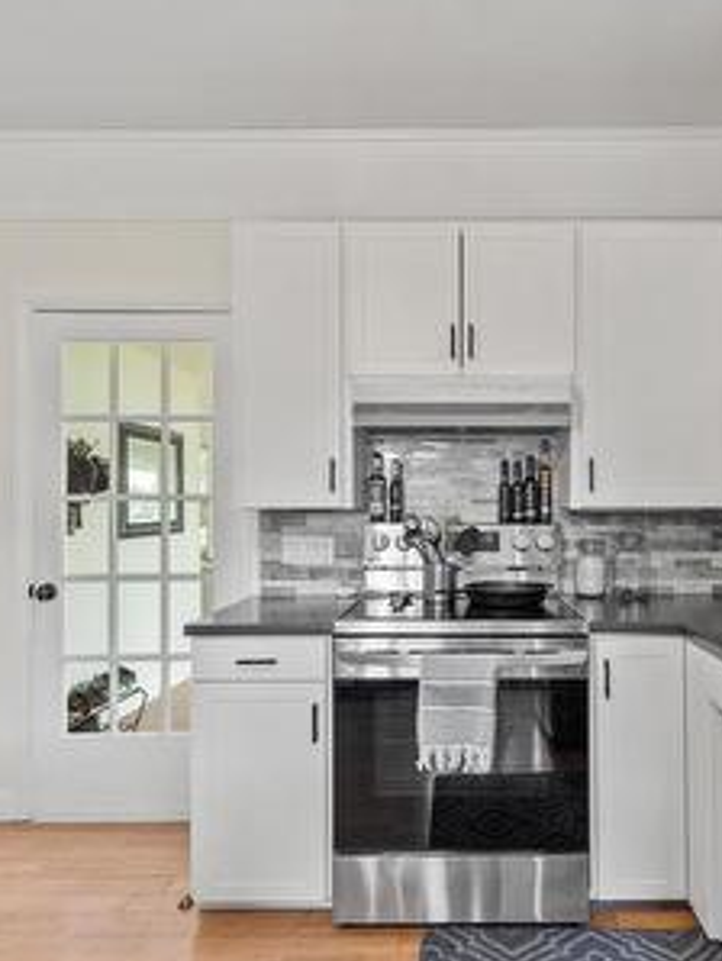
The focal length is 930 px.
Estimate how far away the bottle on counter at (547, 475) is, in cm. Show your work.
Opposite edges: (545, 437), (547, 524)
True size: about 32.7 cm
Size in pixels = sqrt((547 - 545)^2 + (524 - 437)^2) = 87 px
Depth = focal length * true size / size in pixels = 930 * 32.7 / 87 = 349.6 cm
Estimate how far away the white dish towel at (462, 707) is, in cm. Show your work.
Opposite edges: (458, 654), (456, 774)
True size: about 35.2 cm
Size in pixels = sqrt((458 - 456)^2 + (774 - 654)^2) = 120 px
Depth = focal length * true size / size in pixels = 930 * 35.2 / 120 = 272.8 cm
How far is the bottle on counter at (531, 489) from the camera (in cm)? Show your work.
Opposite edges: (531, 454), (530, 523)
True size: about 26.2 cm
Size in pixels = sqrt((531 - 530)^2 + (523 - 454)^2) = 69 px
Depth = focal length * true size / size in pixels = 930 * 26.2 / 69 = 353.1 cm
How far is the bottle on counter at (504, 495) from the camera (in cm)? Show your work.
Opposite edges: (505, 458), (505, 523)
True size: about 25.0 cm
Size in pixels = 523 - 458 = 65 px
Depth = focal length * true size / size in pixels = 930 * 25.0 / 65 = 357.7 cm
